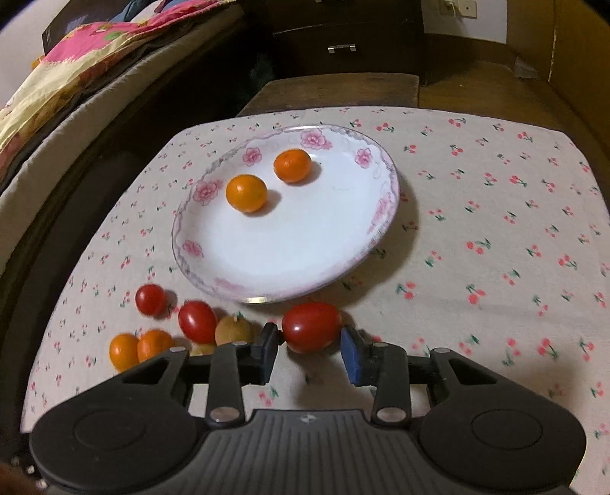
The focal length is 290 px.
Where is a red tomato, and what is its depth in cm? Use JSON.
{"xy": [312, 325], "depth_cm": 14.0}
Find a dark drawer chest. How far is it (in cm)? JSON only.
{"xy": [316, 37], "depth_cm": 72.4}
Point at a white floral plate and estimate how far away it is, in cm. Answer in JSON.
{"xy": [314, 229], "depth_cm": 22.3}
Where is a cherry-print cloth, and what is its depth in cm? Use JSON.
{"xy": [490, 265], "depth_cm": 17.4}
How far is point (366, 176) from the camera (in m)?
0.225
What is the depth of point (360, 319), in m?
0.181
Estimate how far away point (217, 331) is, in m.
0.178
